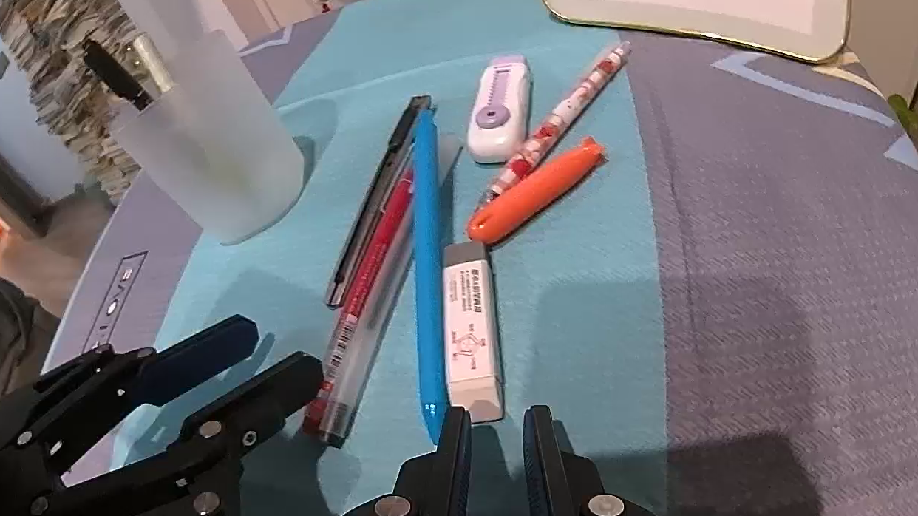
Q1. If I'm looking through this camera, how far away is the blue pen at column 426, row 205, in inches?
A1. 6.8 in

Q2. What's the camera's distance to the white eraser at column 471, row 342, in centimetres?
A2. 14.5 cm

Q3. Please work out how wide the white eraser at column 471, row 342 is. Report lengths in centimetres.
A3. 1.7 cm

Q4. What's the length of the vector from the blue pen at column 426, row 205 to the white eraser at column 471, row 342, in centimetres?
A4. 6.1 cm

